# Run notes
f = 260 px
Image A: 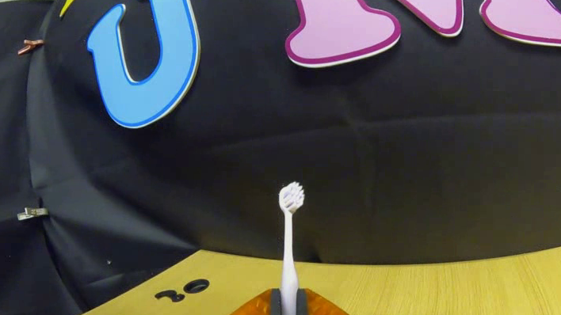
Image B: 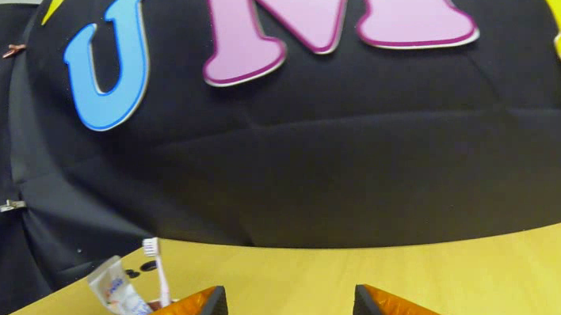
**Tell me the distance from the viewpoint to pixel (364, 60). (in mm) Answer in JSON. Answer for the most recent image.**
{"estimate_mm": 275}

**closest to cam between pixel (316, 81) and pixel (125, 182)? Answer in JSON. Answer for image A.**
{"estimate": "pixel (316, 81)"}

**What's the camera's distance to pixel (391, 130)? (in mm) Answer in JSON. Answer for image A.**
{"estimate_mm": 253}

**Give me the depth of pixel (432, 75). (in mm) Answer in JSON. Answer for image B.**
{"estimate_mm": 254}

